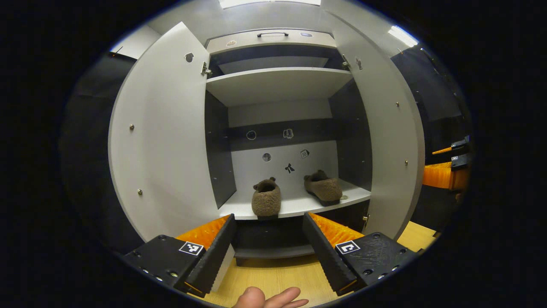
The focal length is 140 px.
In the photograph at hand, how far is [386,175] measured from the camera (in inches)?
10.28

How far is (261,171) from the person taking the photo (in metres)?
0.583

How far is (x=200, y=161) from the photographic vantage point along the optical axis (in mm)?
341

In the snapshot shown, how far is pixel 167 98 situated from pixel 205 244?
0.967 feet

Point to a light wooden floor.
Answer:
(274, 277)

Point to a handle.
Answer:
[271,34]

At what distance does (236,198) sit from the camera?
0.493 metres

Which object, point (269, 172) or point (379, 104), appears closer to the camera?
point (379, 104)

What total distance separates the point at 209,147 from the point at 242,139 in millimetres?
189

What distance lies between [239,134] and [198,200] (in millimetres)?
360

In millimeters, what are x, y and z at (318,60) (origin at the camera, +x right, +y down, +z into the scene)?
(184, -436, 398)

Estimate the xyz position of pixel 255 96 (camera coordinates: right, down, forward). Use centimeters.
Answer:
(-6.4, -26.0, 47.8)

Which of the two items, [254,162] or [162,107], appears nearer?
[162,107]

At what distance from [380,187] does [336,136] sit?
0.340m

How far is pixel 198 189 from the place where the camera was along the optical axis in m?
0.312

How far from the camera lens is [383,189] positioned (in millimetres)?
271

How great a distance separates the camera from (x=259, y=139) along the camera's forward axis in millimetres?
571

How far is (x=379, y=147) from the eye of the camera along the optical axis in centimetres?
28.6

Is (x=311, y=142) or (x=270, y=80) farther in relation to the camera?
(x=311, y=142)
